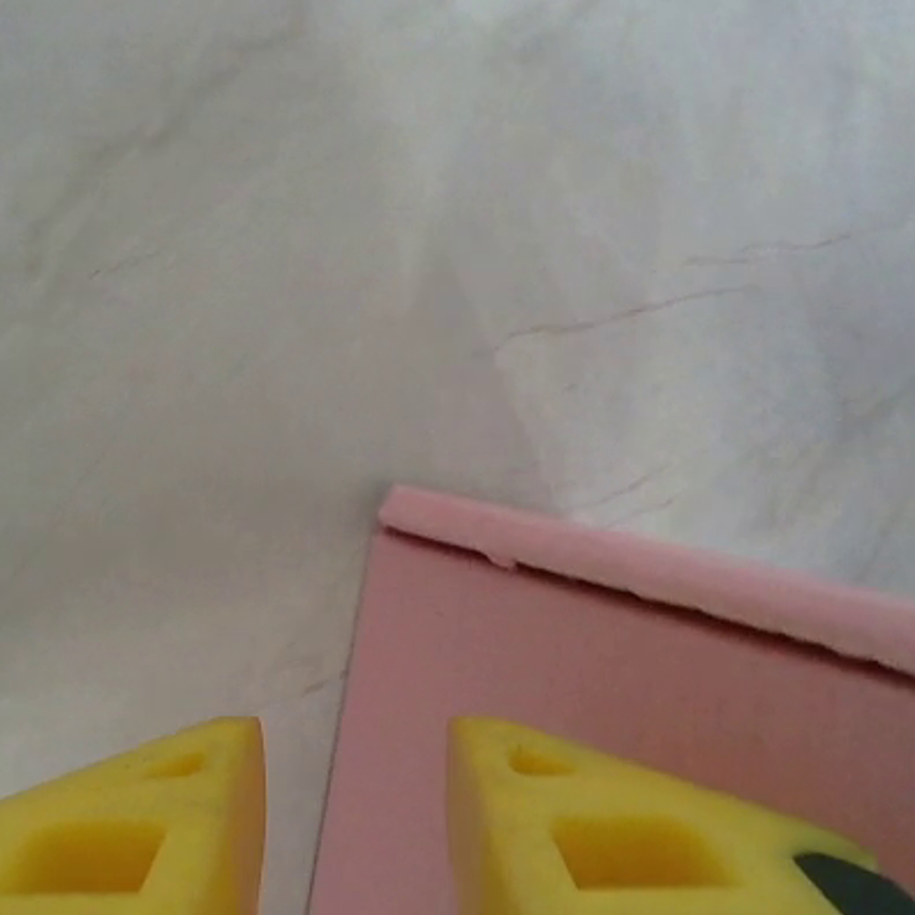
1. Under 0.06 meters from my fingertips to the paper box at column 731, row 768? Write 1 for yes and 0 for no.
1
